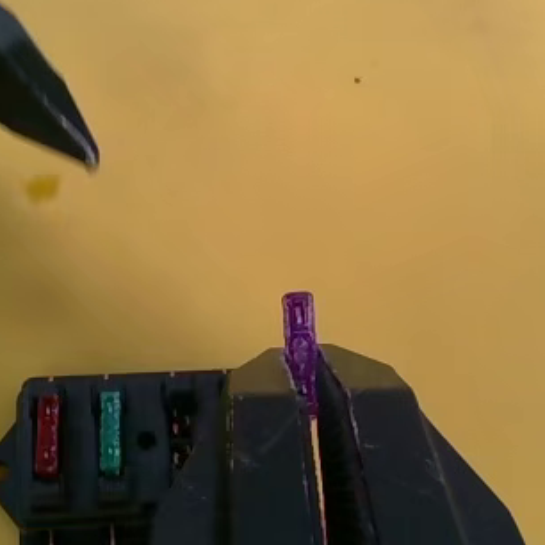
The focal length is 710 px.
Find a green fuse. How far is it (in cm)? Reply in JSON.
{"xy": [107, 401], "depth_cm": 17.6}
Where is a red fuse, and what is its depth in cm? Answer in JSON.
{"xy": [48, 406], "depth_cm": 17.2}
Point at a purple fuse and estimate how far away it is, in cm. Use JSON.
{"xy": [301, 351], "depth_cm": 9.5}
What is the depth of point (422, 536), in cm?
6.3
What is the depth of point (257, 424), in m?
0.074
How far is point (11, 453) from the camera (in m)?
0.188
